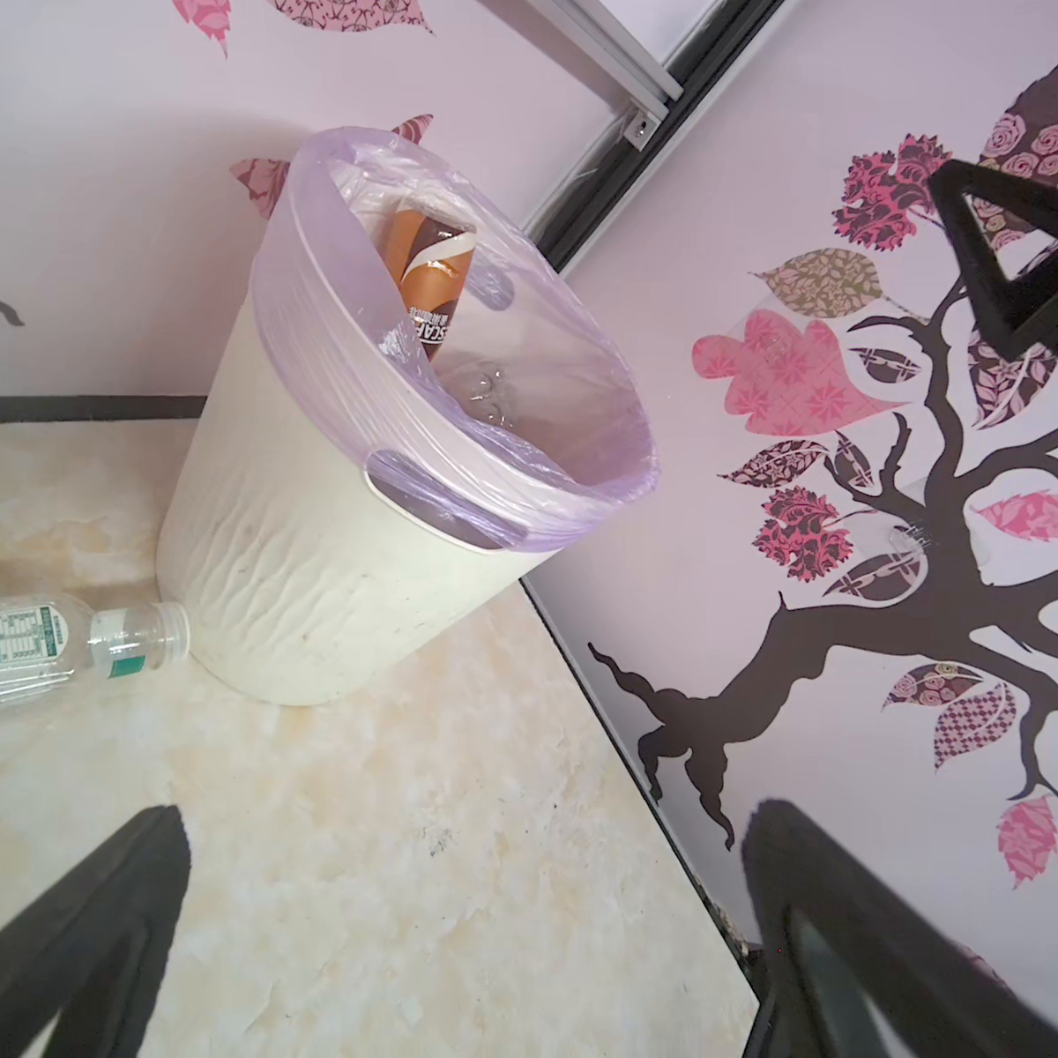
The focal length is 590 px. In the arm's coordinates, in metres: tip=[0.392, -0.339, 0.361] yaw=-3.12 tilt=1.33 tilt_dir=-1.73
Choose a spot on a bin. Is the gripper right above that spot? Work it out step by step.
Bin: at (339, 567)
Going straight down, the gripper lands: below the image
Gap right in the image ≈ 0.031 m
Gap up in the image ≈ 0.177 m
Image right, in the arm's axes = (cos(yaw), sin(yaw)) = (cos(-3.12), sin(-3.12)) = (-1.000, -0.022)
Image up, in the arm's axes = (-sin(yaw), cos(yaw)) = (0.022, -1.000)
Move = gap right × image right + gap up × image up = 0.031 × (-1.000, -0.022) + 0.177 × (0.022, -1.000) = (-0.027, -0.178) m
Goal = tip + move = (0.392, -0.339) + (-0.027, -0.178) = (0.365, -0.517) m
Length of the move = √((-0.027)² + (-0.178)²) = 0.180 m
Lined up (within 0.02 m)? 0.180 ≥ 0.02, so no
